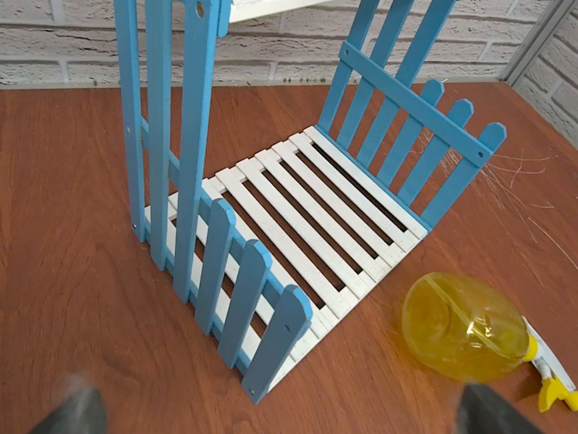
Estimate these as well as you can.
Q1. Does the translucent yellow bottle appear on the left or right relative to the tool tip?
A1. Right

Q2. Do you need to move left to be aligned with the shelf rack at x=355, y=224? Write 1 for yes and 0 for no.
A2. 0

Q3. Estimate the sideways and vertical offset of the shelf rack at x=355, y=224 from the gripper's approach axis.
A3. Right 86 mm / down 162 mm

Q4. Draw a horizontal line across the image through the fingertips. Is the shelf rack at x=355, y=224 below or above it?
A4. Above

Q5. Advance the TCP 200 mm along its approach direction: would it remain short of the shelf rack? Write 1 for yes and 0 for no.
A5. 1

